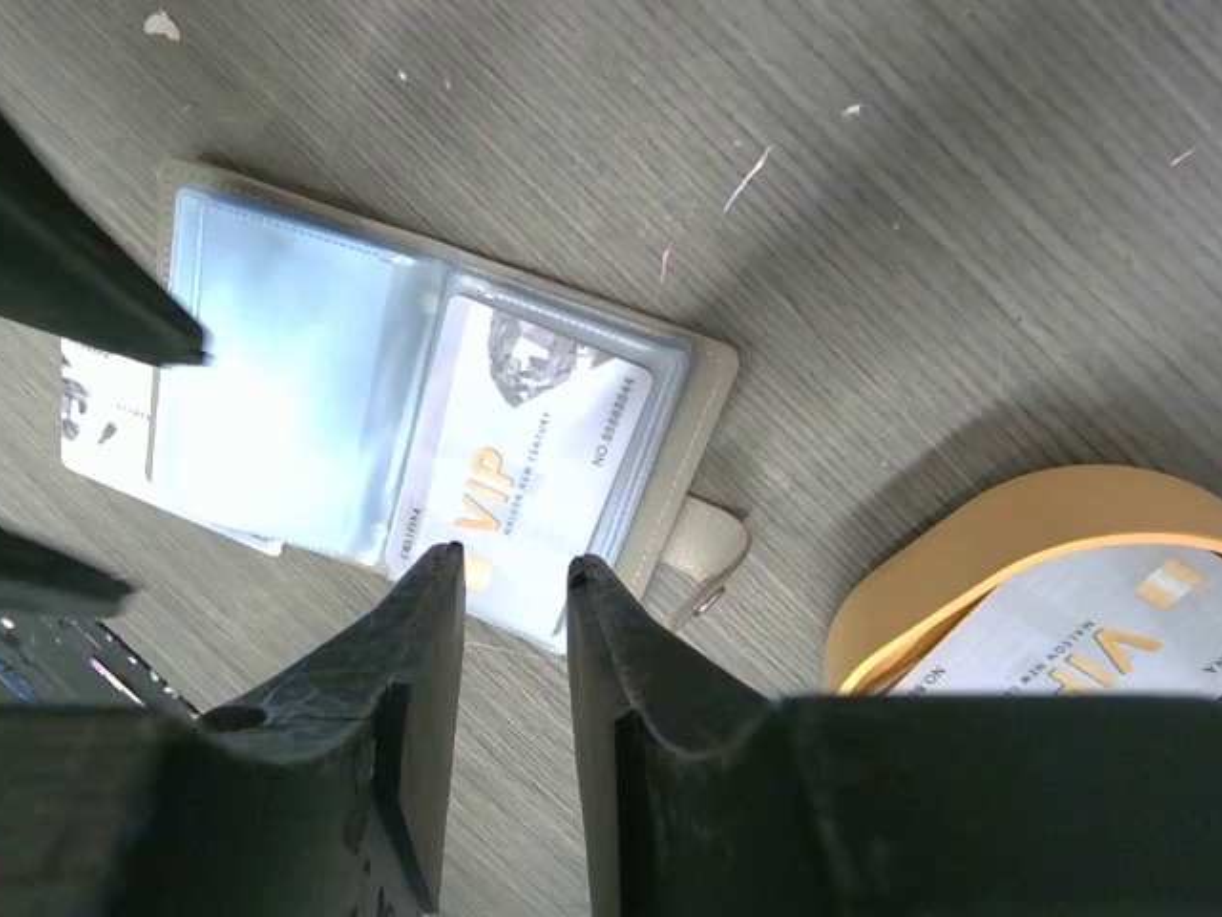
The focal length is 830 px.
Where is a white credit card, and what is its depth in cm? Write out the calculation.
Pixel: (535, 400)
Edge pixels: (413, 441), (603, 504)
Size in pixels = sqrt((603 - 413)^2 + (504 - 441)^2) = 200 px
True size: about 5.4 cm
Depth = focal length * true size / size in pixels = 830 * 5.4 / 200 = 22.4 cm
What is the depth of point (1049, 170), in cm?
16.7
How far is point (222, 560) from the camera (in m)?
0.277
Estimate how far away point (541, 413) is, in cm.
20.8
